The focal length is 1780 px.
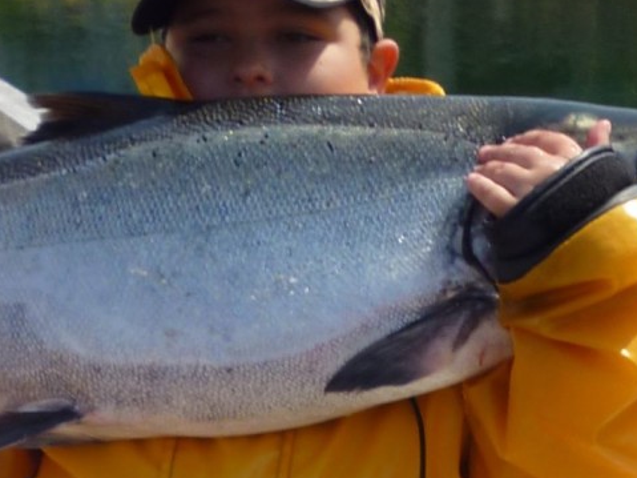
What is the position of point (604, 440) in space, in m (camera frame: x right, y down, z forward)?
(0.31, 0.22, 1.96)

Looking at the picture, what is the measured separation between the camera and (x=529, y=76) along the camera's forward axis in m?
14.5

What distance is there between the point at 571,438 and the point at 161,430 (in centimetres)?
46

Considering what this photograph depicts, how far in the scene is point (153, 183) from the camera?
2115mm

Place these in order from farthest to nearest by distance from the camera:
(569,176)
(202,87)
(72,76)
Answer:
(72,76)
(202,87)
(569,176)

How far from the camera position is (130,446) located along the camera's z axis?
6.99 ft

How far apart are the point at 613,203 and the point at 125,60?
13.3m

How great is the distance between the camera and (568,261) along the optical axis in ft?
6.33

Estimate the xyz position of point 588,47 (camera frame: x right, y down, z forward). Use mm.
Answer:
(2290, -1628, 15347)

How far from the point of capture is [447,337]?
200 centimetres

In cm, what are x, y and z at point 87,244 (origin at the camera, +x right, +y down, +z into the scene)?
(-27, 1, 210)

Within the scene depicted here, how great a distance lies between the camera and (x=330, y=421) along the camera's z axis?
2.13 m

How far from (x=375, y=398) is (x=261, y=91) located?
0.50 m

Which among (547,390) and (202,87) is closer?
(547,390)

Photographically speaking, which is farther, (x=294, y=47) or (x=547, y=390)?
(x=294, y=47)

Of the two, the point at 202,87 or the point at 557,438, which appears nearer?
the point at 557,438

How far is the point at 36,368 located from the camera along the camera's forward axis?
6.80 ft

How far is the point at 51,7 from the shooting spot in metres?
18.2

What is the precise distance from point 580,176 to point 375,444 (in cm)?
42

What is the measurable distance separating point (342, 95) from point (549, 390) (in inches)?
20.0

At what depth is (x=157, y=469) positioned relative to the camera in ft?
6.94

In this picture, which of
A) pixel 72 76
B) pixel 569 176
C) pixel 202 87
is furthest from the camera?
pixel 72 76

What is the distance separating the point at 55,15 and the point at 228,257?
15.9m
